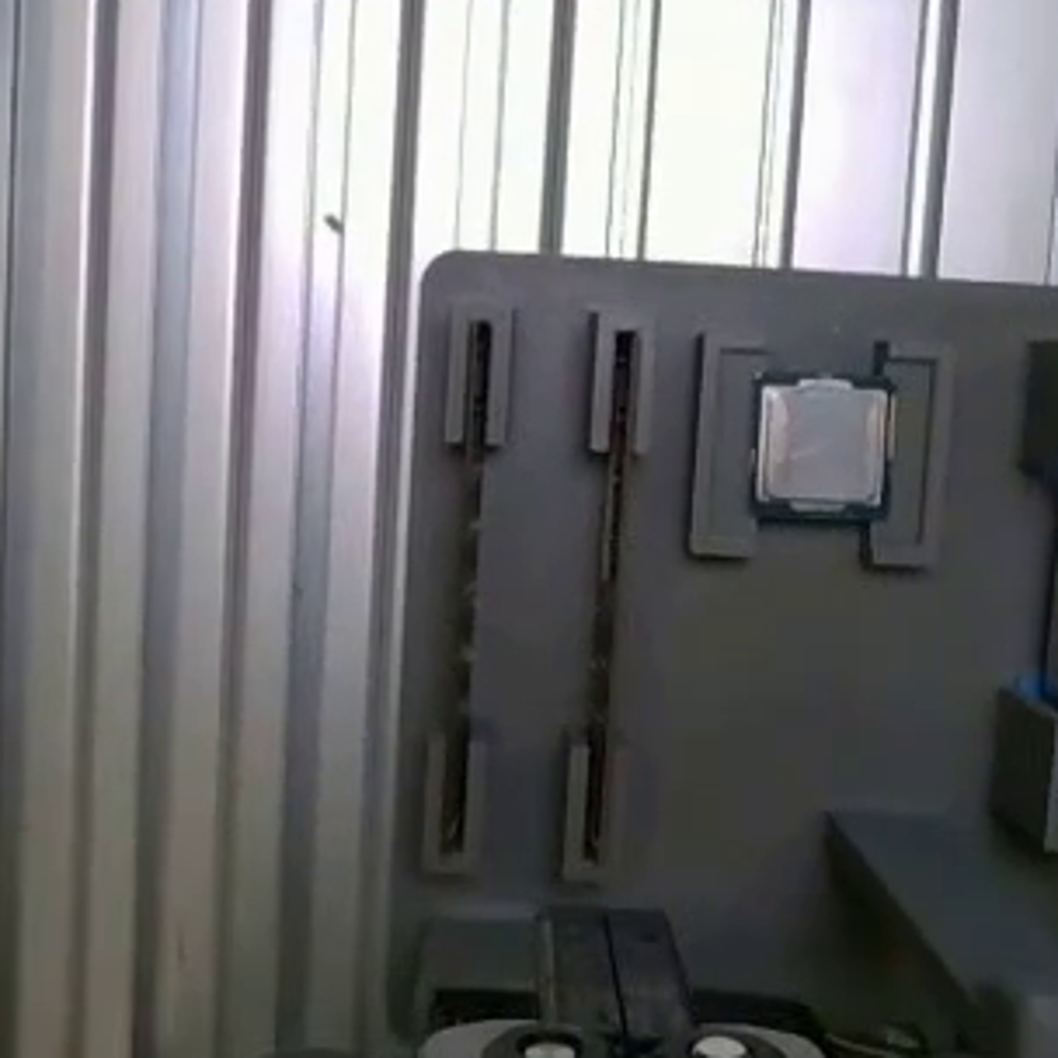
Question: Locate any ram and estimate the distance from the camera (m).
Answer: x=600, y=589, 0.363 meters

Question: Find the true width of the small silver processor chip.
Answer: 0.033 meters

Question: Locate a grey parts tray with one point.
Answer: x=777, y=718

Question: Is a ribbed metal table visible?
Answer: Yep

